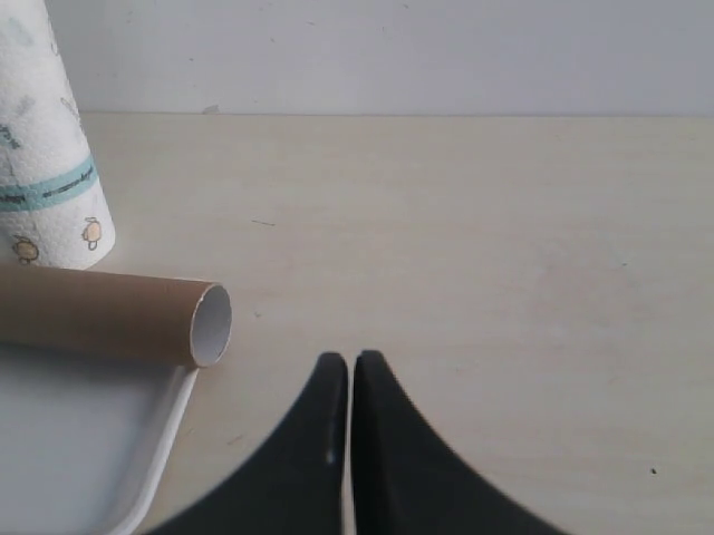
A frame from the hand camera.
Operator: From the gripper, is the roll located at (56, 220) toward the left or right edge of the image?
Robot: Left.
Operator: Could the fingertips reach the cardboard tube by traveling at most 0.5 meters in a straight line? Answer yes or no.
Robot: Yes.
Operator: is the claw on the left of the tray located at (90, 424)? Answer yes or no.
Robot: No.
